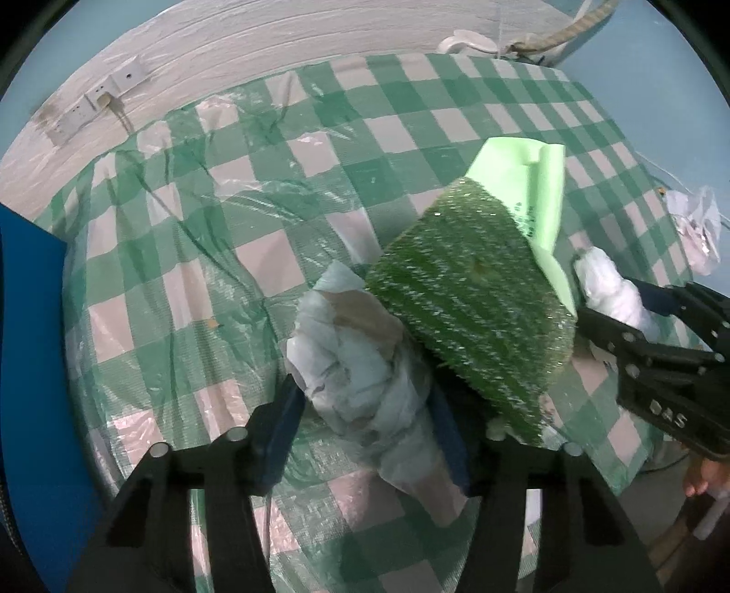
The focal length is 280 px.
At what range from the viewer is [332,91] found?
16.3cm

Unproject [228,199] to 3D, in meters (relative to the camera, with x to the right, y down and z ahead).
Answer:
(-0.081, -0.066, 0.147)

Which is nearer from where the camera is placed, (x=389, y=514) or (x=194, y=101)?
(x=389, y=514)

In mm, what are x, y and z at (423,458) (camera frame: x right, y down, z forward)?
(23, 58, 95)

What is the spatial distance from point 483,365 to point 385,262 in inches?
1.98

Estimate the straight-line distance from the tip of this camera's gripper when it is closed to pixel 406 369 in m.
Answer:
0.038

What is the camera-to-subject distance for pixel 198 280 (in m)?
0.134

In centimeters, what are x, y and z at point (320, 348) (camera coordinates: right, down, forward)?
(-1.5, 1.4, 9.7)

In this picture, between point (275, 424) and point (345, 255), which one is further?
point (345, 255)

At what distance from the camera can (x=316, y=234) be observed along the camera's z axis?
15.1cm

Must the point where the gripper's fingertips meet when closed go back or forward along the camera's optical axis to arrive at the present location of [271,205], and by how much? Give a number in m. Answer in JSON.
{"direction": "forward", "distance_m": 0.020}

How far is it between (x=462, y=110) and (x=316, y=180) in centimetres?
14.2

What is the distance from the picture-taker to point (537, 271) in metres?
0.103

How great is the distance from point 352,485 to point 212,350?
10.0 cm

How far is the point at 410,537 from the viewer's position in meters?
0.113

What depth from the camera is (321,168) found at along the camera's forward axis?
0.519 feet

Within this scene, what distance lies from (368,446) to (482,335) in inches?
2.32

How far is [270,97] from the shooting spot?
0.505 ft

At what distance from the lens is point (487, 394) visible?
0.292 feet

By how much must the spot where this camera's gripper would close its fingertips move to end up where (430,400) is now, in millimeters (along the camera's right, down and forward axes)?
(26, 0, -31)

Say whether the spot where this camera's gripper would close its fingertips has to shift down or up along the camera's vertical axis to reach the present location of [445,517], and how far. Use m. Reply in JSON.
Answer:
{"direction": "down", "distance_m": 0.057}

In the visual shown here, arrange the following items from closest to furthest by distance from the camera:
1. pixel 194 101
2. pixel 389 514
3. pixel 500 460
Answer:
1. pixel 500 460
2. pixel 389 514
3. pixel 194 101

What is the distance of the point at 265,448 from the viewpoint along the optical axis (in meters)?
0.071

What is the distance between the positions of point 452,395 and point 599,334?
10.3cm

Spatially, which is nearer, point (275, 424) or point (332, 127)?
point (275, 424)

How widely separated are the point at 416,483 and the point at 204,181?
20.1cm

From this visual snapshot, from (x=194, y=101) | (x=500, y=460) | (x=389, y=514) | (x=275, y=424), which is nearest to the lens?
(x=500, y=460)
